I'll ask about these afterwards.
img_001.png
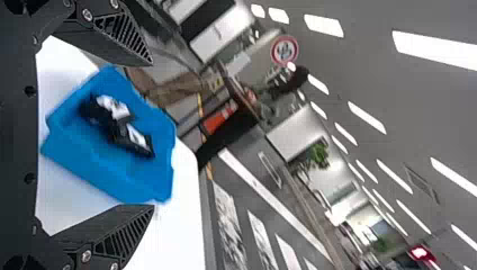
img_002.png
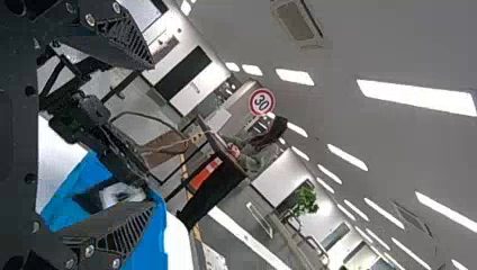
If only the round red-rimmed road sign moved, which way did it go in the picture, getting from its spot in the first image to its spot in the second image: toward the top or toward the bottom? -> toward the bottom
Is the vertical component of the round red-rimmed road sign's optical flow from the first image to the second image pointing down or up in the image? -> down
